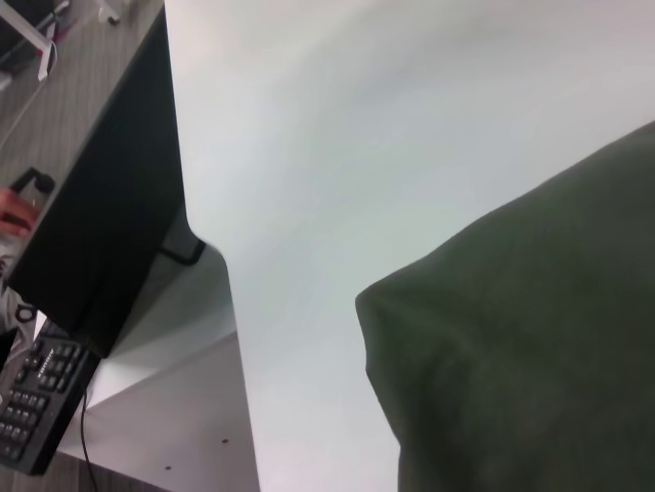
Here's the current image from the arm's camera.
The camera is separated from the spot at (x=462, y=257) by 23.0 centimeters.
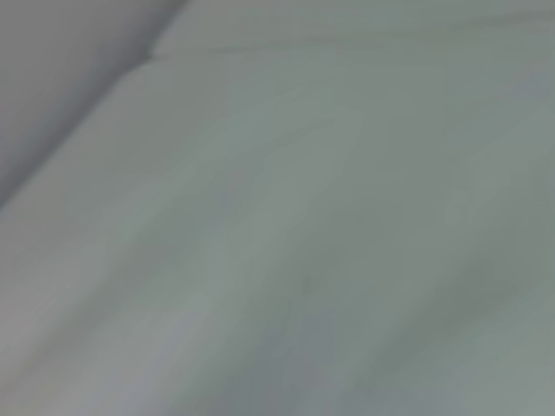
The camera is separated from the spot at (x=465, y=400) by 36.3 centimeters.
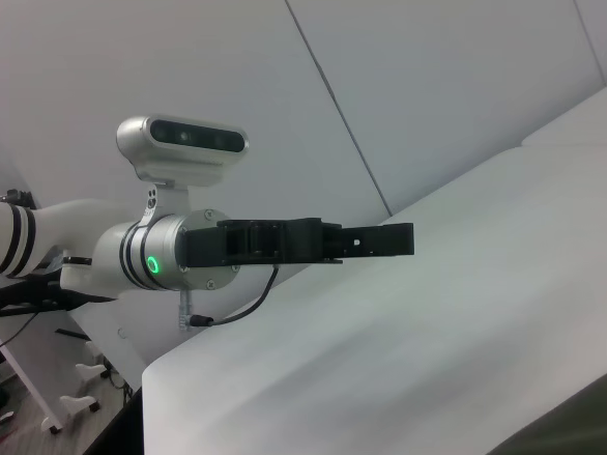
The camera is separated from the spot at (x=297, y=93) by 87.1 centimeters.
